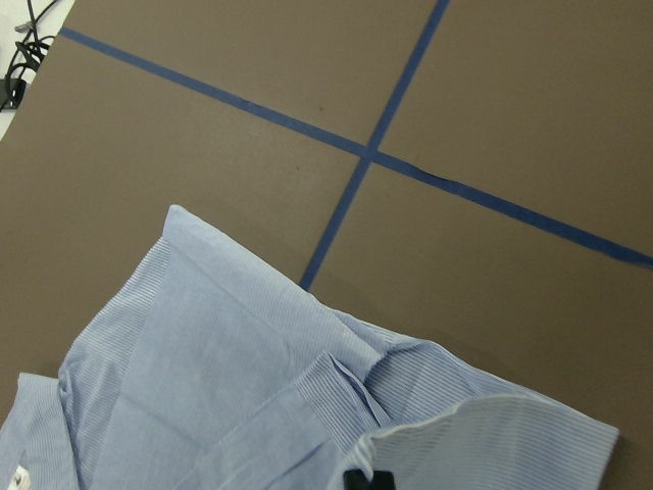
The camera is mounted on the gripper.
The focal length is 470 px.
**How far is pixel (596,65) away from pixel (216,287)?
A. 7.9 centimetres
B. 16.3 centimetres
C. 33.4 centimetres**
C

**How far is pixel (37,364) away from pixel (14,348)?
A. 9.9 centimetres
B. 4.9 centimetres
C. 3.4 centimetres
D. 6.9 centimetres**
C

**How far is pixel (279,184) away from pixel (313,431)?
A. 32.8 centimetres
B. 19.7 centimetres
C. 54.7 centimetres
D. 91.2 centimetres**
B

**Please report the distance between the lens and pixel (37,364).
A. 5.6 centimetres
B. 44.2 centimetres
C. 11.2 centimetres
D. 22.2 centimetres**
B

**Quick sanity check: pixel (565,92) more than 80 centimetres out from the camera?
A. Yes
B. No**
B

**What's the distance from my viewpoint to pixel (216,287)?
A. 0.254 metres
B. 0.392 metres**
B

